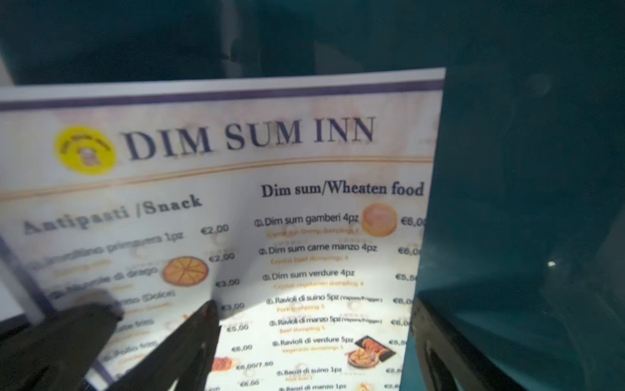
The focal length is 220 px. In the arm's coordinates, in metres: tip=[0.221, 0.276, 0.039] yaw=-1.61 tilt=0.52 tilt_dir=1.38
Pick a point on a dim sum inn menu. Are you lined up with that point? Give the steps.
Dim sum inn menu: at (244, 193)
Going straight down, the gripper lands at: (320, 306)
Offset right in the image: about -0.022 m
Offset up in the image: about 0.053 m
Image right, in the arm's axes = (cos(yaw), sin(yaw)) = (cos(-1.61), sin(-1.61)) = (-0.039, -0.999)
Image up, in the arm's axes = (-sin(yaw), cos(yaw)) = (0.999, -0.039)
Move = offset right * image right + offset up * image up = -0.022 * (-0.039, -0.999) + 0.053 * (0.999, -0.039) = (0.054, 0.020) m
Goal = tip + move = (0.221, 0.276) + (0.054, 0.020) = (0.275, 0.296) m
Length of the move = sqrt(0.054^2 + 0.020^2) = 0.058 m
Lined up (within 0.02 m)? 0.058 >= 0.02, so no
